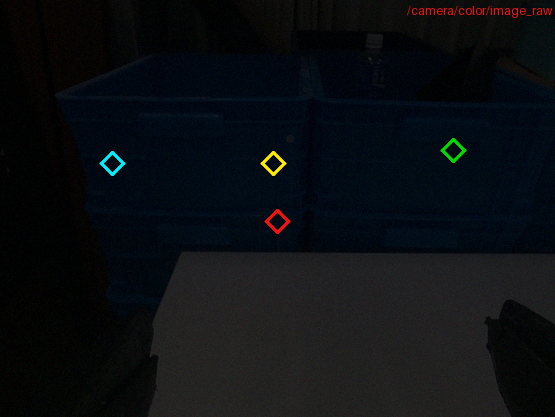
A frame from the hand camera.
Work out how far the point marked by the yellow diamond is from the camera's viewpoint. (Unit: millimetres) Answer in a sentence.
The camera is separated from the point marked by the yellow diamond by 534 mm.
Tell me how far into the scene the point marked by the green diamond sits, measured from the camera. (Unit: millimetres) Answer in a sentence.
In camera coordinates, the point marked by the green diamond has a depth of 519 mm.
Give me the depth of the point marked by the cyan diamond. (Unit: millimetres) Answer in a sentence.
In camera coordinates, the point marked by the cyan diamond has a depth of 536 mm.
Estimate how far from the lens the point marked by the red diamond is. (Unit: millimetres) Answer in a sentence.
From the look of it, the point marked by the red diamond is 572 mm from the camera.
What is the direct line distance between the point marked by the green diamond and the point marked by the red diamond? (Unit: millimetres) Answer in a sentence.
In the real scene, the point marked by the green diamond and the point marked by the red diamond are separated by 248 mm, point to point.
